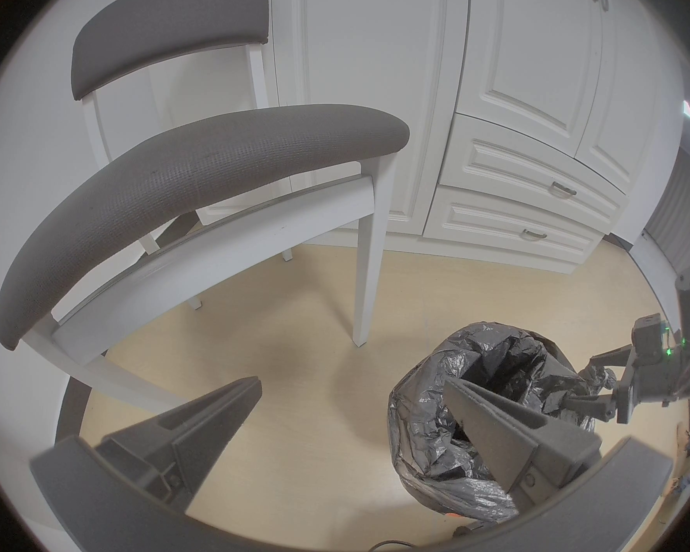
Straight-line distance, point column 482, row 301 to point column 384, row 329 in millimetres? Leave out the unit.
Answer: 333
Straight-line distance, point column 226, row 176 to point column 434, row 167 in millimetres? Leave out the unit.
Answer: 512
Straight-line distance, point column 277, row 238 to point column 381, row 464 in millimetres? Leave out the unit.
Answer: 426
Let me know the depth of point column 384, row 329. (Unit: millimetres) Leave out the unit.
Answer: 490
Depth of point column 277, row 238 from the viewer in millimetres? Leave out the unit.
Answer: 151
